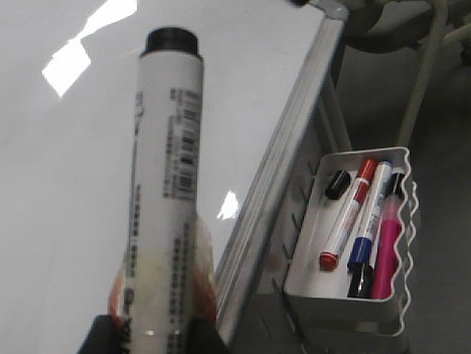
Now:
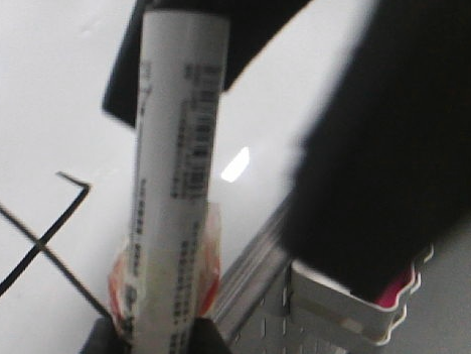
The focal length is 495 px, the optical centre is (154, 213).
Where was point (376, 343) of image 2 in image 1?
[394, 334]
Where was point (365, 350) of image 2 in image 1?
[389, 346]
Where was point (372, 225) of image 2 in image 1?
moved
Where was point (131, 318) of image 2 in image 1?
moved
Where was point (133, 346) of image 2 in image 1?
moved
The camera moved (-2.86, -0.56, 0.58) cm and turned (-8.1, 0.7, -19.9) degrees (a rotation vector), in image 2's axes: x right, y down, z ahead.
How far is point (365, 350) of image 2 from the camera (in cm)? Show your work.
In image 1: (389, 346)
Lens distortion: small
Without the rotation = (389, 346) rotated by (8.1, -0.7, 19.9) degrees = (328, 341)
Parallax in x = 328 − 365 = -37 px
Pixels from centre = 328 − 154 = 174 px
Depth = (focal length × move right − pixels from centre × move ahead) / parallax = (495 × (-2.86) − 174 × 0.58) / (-37) = (-1415.7 − 100.92) / (-37) = -1516.62 / (-37) = 41.0 cm
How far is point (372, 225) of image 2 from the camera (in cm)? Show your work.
In image 1: it moved, so can't triangulate
Depth by eye ≈ 7.1 cm
